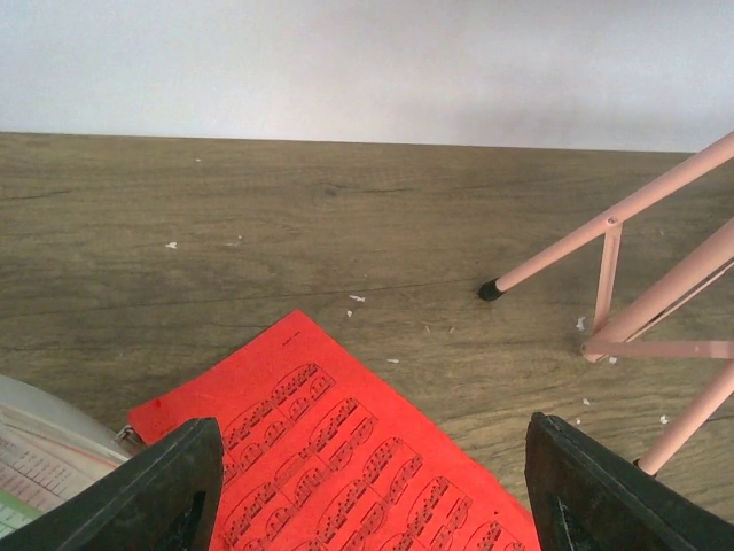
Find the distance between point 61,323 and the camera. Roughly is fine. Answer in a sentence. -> The picture puts point 61,323 at a depth of 36 cm.
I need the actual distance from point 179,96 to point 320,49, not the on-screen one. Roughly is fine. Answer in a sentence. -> The straight-line distance between point 179,96 and point 320,49 is 16 cm.
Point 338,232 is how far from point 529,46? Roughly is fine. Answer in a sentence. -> Going straight from point 529,46 to point 338,232 covers 31 cm.
